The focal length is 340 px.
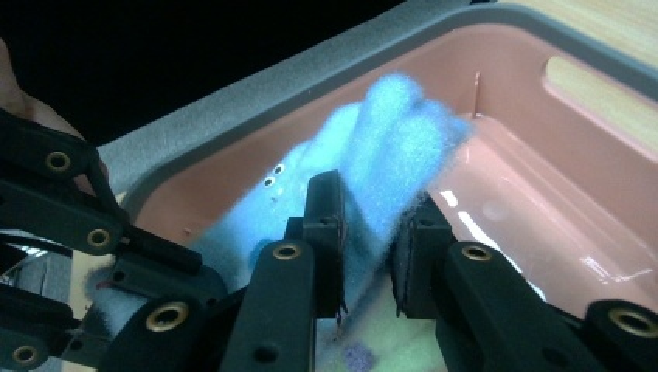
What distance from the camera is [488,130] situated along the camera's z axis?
255mm

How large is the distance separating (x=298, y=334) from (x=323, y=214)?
31mm

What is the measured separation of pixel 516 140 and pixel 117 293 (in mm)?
254

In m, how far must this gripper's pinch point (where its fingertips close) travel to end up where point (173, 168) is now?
0.141

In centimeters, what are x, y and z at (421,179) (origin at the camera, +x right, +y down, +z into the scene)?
(2.3, -0.2, 8.3)

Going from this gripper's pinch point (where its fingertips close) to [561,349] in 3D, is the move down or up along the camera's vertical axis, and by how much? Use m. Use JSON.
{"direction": "down", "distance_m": 0.017}

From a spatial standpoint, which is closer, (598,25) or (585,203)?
(585,203)

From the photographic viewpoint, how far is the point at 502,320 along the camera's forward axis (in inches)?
2.04

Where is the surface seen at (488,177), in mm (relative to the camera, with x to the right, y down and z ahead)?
(111, -6, 234)

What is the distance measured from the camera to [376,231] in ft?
0.282

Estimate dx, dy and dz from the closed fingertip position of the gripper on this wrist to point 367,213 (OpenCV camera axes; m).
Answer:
(0.001, 0.001, -0.023)

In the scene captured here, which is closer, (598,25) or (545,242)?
(545,242)

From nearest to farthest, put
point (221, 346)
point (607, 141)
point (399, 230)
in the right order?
point (221, 346)
point (399, 230)
point (607, 141)

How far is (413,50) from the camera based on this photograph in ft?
0.705

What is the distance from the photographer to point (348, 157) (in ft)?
0.328

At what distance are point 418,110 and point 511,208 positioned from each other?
0.162m

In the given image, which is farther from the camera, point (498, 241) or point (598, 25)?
point (598, 25)

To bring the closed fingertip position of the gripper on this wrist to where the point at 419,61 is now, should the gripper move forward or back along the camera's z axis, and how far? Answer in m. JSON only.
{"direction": "forward", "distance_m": 0.109}

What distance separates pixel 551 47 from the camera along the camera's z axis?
0.617 ft

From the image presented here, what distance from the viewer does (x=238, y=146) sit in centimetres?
21.3

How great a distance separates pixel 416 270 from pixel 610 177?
0.588 feet

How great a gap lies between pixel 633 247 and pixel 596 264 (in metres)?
0.023

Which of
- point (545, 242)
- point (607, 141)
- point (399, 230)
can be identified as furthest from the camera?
point (545, 242)

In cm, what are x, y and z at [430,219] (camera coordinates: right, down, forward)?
(2.4, 0.8, 7.8)

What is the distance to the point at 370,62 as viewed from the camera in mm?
210

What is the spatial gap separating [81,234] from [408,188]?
3.40 inches

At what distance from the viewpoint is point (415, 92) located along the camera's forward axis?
97 mm
